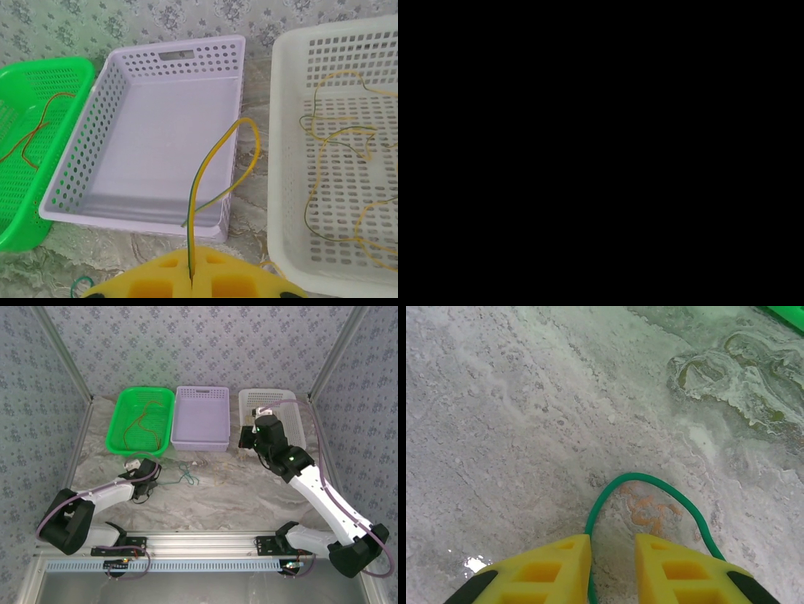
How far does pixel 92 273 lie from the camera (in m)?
0.39

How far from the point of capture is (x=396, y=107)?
423 mm

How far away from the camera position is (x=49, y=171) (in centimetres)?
39.6

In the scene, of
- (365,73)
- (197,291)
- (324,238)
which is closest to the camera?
(197,291)

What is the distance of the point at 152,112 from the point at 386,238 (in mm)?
407

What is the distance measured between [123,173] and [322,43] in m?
0.36

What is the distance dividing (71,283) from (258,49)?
518mm

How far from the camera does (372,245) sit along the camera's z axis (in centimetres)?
33.5

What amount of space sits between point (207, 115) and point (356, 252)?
0.30 meters

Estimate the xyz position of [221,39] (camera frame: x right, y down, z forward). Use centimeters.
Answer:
(3.8, -18.4, 48.1)

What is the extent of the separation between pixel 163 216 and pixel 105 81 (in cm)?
27.3

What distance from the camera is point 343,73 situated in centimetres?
43.8

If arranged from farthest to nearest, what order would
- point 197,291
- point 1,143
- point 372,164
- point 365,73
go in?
1. point 1,143
2. point 365,73
3. point 372,164
4. point 197,291

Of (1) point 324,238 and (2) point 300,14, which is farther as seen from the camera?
(2) point 300,14

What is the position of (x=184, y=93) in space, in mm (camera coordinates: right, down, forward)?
(-29, -105, 542)

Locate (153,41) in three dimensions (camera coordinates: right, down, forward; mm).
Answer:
(-92, -218, 572)

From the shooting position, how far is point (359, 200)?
14.23 inches

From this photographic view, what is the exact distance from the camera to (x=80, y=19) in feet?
1.79

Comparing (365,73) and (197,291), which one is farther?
(365,73)

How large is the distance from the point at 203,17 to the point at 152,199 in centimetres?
33.9

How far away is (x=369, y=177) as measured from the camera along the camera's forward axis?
1.228 feet

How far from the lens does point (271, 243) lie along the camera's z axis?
261 millimetres
